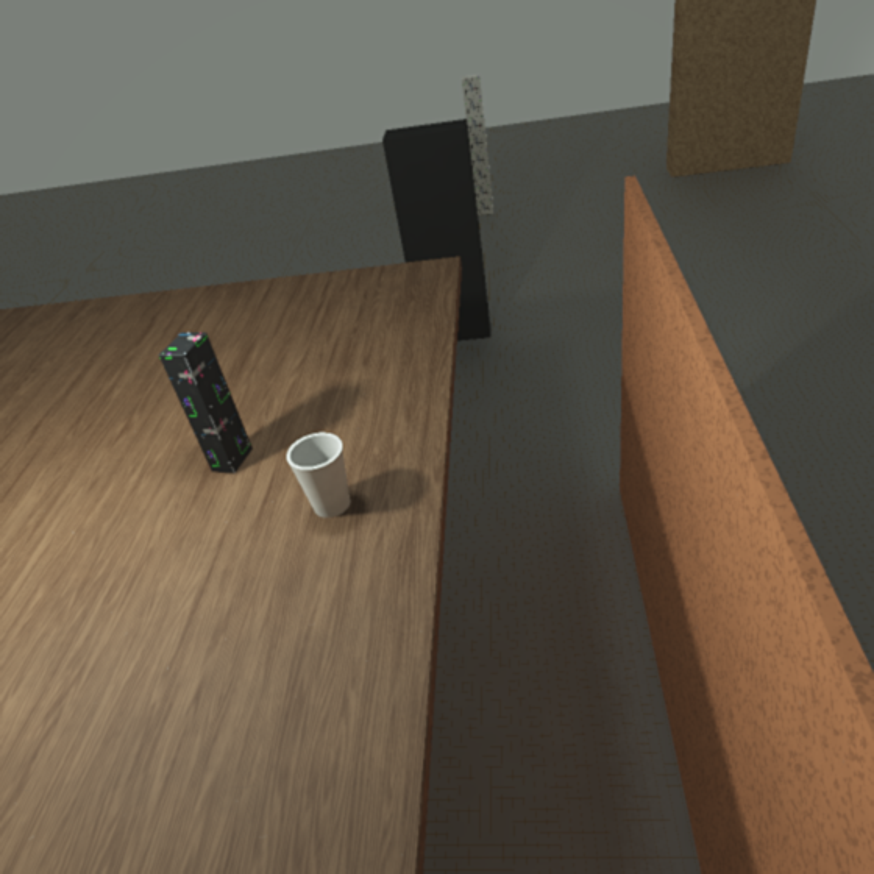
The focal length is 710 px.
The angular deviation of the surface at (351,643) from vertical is 90°.
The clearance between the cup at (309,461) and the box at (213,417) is 5.8 inches.
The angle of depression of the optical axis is 38°.
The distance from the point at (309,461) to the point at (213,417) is 6.5 inches.
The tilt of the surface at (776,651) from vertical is 0°.
